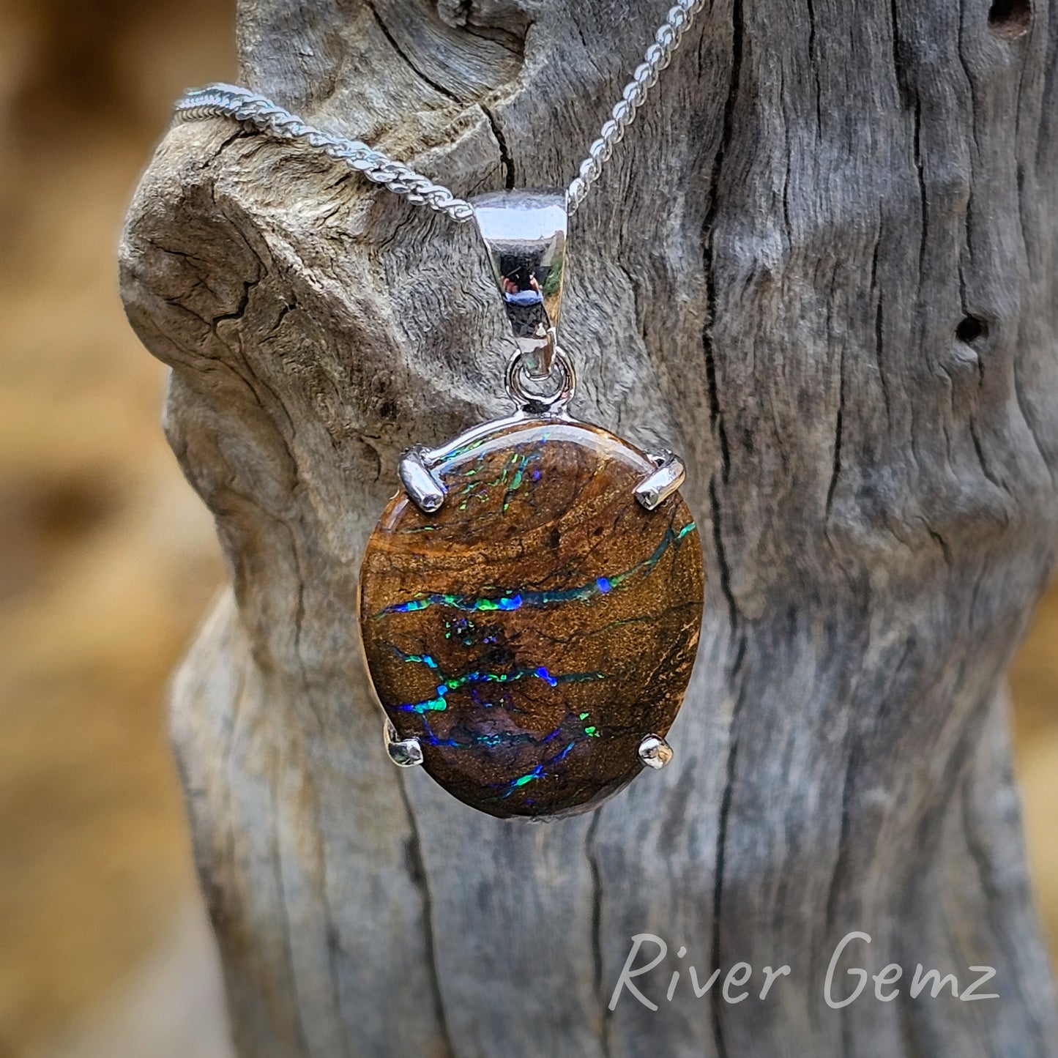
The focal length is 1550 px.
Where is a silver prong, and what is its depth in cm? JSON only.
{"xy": [420, 482], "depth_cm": 8.4}
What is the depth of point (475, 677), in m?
0.086
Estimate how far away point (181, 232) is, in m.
0.088
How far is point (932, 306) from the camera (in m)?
0.093
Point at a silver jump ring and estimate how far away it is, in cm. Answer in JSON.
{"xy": [539, 398], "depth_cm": 8.7}
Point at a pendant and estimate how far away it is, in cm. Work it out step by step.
Position in the image: (534, 577)
Opposite edges: (534, 196), (534, 818)
Apparent span = 818 - 196 = 622 px
Physical span ~ 3.5 cm
Distance = focal length * physical span / apparent span = 1550 * 3.5 / 622 = 8.7 cm
